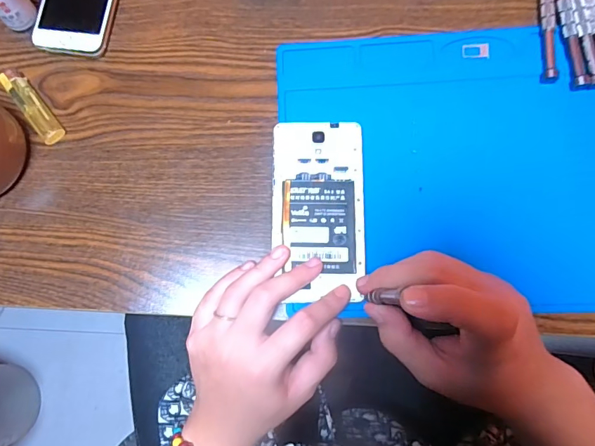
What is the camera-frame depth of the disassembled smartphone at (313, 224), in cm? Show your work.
Edge pixels: (306, 122), (310, 303)
True size across the line of sight ≈ 14.0 cm
Size in pixels = √((310 - 306)² + (303 - 122)²) = 181 px
Focal length ≈ 420 px
Distance = focal length · true size / size in pixels = 420 · 14.0 / 181 = 32.5 cm
